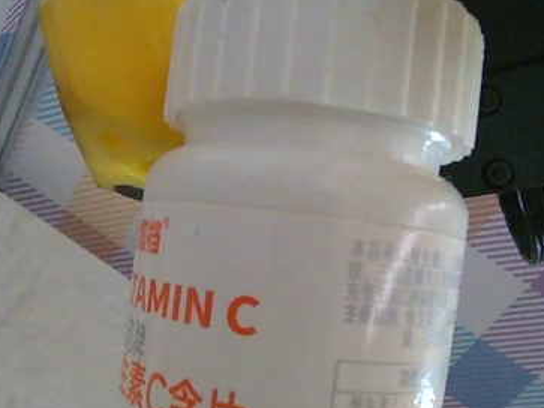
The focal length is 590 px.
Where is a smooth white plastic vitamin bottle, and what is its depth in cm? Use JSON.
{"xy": [297, 273], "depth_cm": 6.5}
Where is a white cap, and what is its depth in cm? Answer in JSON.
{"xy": [327, 33], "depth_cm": 6.6}
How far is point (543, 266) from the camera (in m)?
0.668
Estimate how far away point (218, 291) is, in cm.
6.7
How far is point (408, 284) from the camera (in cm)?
6.9
